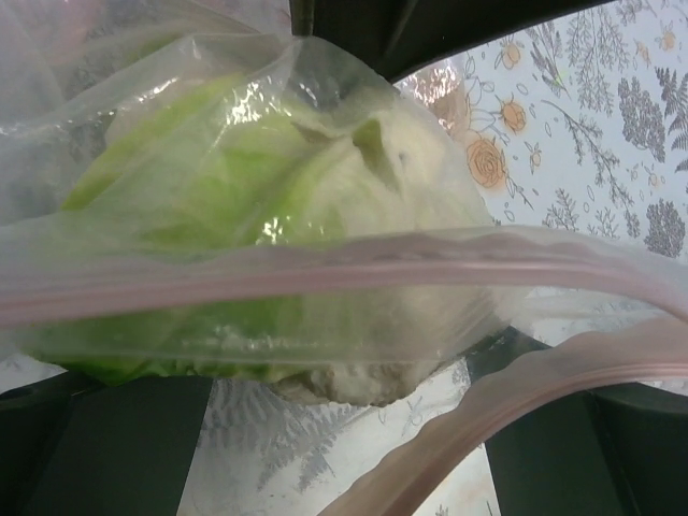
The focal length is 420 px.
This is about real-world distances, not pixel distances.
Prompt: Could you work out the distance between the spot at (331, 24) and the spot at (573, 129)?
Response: 23.7 cm

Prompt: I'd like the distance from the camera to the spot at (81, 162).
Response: 14.1 cm

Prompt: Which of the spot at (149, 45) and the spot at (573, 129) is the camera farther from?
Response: the spot at (573, 129)

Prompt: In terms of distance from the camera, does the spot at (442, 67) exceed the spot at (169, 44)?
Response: yes

